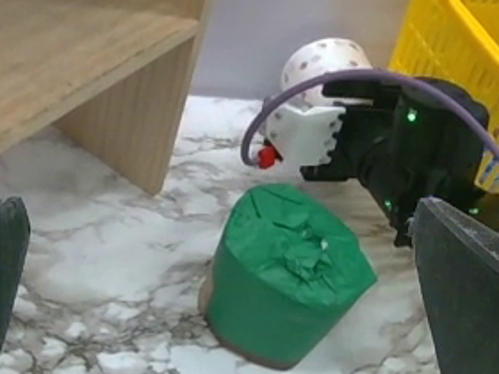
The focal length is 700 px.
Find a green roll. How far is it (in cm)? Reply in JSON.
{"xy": [291, 269], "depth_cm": 52.1}
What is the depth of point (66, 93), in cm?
45.9
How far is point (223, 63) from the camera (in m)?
0.82
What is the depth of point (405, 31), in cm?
76.2
